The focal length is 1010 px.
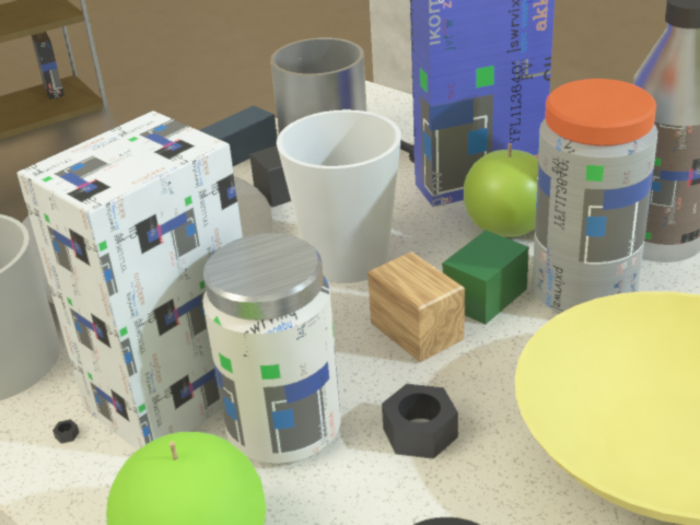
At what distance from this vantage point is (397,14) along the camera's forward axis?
2.34m

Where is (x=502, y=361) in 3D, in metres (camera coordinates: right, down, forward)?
(0.096, 0.062, 0.636)

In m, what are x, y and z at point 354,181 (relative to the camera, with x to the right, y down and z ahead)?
(0.003, -0.053, 0.656)

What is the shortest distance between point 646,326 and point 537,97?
8.98 inches

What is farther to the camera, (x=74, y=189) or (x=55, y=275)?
(x=55, y=275)

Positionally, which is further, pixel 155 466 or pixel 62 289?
pixel 62 289

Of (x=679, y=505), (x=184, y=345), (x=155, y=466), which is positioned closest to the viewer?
(x=155, y=466)

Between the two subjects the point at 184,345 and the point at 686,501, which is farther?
the point at 184,345

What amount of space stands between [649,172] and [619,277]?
0.236ft

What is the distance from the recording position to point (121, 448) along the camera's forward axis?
0.59 m

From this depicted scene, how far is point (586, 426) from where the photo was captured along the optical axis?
0.58 metres

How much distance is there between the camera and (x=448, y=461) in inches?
22.37

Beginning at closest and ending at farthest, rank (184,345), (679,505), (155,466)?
1. (155,466)
2. (679,505)
3. (184,345)

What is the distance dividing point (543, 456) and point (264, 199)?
31.7 cm

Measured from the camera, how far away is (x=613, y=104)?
0.60 m

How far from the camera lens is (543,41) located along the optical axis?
29.20 inches

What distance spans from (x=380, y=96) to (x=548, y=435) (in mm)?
493

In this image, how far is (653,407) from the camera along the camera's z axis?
58.8cm

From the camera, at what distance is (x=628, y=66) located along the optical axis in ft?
8.54

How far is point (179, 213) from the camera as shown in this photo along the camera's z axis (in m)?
0.53

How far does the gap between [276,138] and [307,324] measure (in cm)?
39.6

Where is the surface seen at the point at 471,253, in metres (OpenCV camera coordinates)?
(0.082, -0.006, 0.674)

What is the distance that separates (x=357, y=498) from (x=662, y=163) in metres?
0.31
